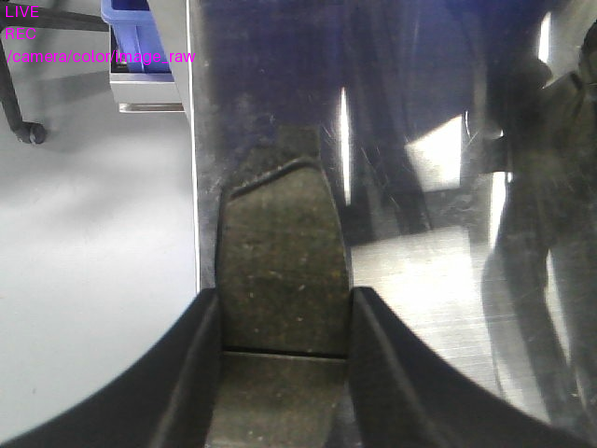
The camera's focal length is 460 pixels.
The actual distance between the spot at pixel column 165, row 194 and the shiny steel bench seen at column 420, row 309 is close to 97.1 cm.
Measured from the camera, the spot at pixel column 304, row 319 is 11.5 cm away.
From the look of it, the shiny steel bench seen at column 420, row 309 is 30.8 cm from the camera.
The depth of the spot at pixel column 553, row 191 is 34.7 cm.
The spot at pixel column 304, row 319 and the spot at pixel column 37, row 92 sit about 137.7 cm from each other.
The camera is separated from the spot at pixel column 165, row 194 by 118.8 cm.
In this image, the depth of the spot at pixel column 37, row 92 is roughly 126.7 cm.
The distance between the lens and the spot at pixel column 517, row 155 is 35.7 cm.
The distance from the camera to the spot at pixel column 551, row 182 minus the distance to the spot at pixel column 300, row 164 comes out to 23.6 cm.
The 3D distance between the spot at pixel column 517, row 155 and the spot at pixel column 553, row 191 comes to 3.7 cm.
